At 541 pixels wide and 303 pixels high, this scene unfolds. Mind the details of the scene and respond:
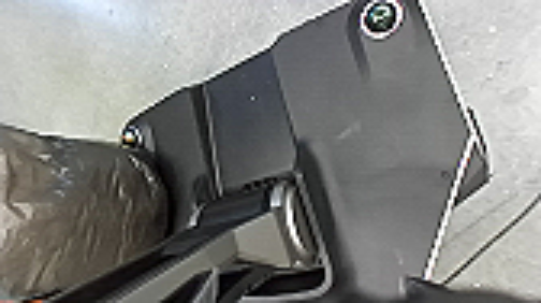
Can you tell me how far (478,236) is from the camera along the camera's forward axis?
59.3cm

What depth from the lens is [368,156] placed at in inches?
16.00

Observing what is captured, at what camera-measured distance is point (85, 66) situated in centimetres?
110.5

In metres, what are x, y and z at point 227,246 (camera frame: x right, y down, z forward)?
(-0.040, 0.089, 0.272)

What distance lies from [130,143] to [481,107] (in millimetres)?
738

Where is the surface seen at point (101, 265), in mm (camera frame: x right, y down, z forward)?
(-251, 171, 434)

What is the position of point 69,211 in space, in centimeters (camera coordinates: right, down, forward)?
(-27.3, 8.2, 39.7)

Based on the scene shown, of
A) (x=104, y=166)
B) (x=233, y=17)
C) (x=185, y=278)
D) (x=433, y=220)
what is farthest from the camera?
(x=233, y=17)

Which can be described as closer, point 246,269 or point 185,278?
point 185,278

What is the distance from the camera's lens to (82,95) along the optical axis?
3.654ft

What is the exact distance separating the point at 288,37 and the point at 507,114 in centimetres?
46.9

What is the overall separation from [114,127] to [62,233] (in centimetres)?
72.1

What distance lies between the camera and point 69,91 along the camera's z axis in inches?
45.28

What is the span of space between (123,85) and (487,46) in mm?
1036

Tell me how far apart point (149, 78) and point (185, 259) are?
0.860 metres

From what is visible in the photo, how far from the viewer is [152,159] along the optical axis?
59.3 centimetres

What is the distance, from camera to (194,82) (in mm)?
876

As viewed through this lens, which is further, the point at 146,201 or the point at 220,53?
the point at 220,53

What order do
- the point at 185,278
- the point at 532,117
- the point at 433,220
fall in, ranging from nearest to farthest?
1. the point at 185,278
2. the point at 433,220
3. the point at 532,117

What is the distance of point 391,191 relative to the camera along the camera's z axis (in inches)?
15.34

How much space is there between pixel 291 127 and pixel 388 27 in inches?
7.74

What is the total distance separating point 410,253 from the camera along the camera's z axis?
37.4cm

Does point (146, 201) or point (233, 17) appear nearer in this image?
point (146, 201)
